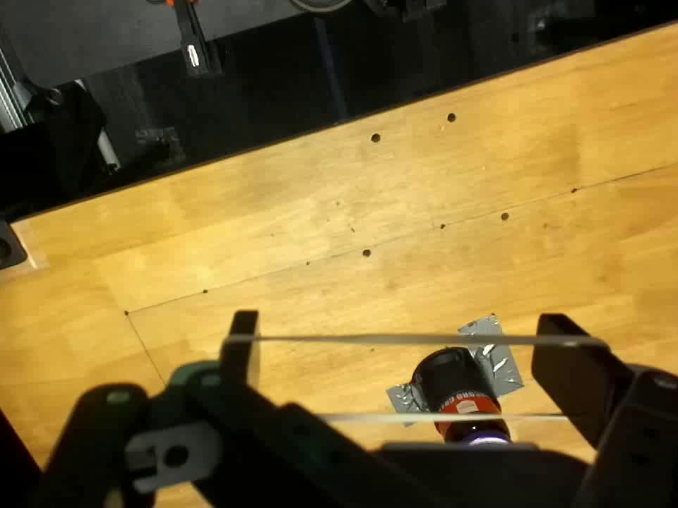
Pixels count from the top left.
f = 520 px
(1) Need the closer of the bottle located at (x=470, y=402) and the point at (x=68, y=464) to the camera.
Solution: The point at (x=68, y=464)
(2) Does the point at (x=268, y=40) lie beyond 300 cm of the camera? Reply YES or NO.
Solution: NO
